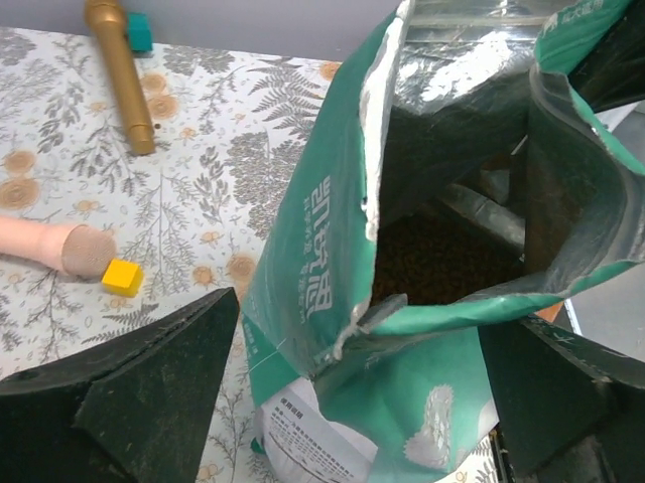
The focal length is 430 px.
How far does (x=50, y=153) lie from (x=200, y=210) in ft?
0.572

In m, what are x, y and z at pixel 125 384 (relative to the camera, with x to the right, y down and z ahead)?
(-0.037, 0.027, 0.084)

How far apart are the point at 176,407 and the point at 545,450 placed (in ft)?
0.280

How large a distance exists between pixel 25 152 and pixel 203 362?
1.603ft

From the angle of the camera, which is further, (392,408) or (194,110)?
(194,110)

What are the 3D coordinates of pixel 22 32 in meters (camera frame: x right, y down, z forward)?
(-0.372, -0.261, 0.574)

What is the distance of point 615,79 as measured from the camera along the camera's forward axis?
16.7cm

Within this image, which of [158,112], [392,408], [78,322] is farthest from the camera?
[158,112]

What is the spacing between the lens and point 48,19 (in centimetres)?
58.6

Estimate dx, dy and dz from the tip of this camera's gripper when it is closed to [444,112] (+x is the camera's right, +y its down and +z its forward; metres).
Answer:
(0.033, -0.067, 0.006)

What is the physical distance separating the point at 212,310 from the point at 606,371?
0.100m

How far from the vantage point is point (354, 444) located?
21.9cm

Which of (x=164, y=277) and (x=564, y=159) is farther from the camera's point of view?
(x=164, y=277)

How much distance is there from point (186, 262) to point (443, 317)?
0.416m

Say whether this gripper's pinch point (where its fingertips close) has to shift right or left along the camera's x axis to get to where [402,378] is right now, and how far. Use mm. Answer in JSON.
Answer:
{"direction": "right", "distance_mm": 22}

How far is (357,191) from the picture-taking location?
0.081 meters

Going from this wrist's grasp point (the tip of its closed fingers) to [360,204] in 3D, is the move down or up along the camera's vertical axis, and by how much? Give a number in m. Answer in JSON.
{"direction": "up", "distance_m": 0.027}

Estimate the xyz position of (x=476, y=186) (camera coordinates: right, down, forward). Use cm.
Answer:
(7.9, -2.8, 21.7)

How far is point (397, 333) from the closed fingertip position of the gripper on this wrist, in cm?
7.1

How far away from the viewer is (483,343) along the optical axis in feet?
0.453

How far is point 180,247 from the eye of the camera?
1.536ft

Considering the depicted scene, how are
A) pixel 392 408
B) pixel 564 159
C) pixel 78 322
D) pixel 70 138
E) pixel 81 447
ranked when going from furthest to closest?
pixel 70 138 → pixel 78 322 → pixel 392 408 → pixel 564 159 → pixel 81 447

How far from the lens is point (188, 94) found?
1.855 ft

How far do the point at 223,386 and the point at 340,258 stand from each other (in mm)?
361

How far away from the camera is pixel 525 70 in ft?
0.495

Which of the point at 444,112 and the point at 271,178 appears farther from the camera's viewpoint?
the point at 271,178

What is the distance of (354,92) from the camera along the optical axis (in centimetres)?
9.7
